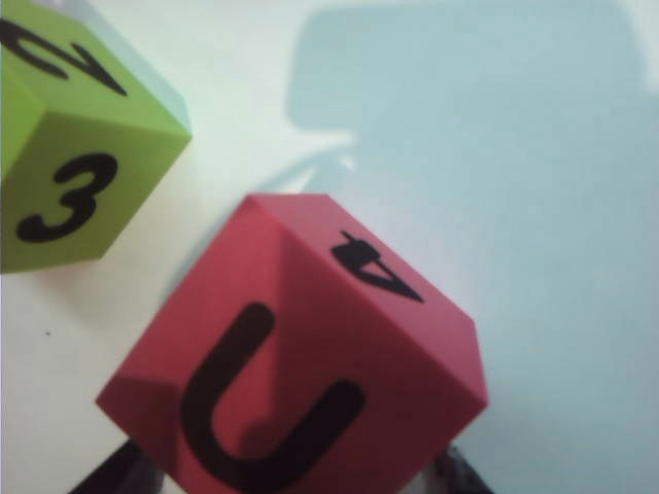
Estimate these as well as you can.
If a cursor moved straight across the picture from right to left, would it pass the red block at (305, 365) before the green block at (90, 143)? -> yes
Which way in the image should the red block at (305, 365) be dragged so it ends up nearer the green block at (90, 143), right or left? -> left
